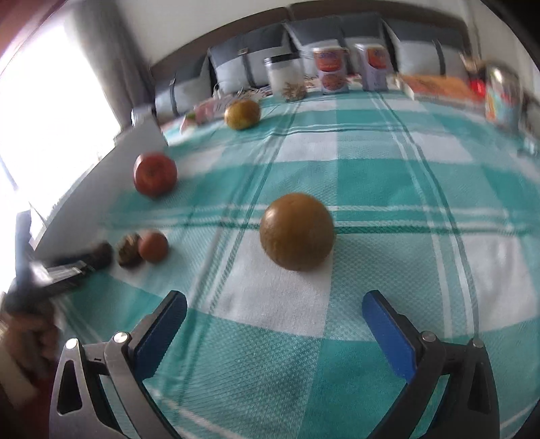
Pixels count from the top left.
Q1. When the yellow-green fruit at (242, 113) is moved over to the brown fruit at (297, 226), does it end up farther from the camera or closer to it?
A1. closer

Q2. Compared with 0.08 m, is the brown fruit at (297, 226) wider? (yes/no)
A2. no

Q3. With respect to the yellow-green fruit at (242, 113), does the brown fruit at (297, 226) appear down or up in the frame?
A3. down

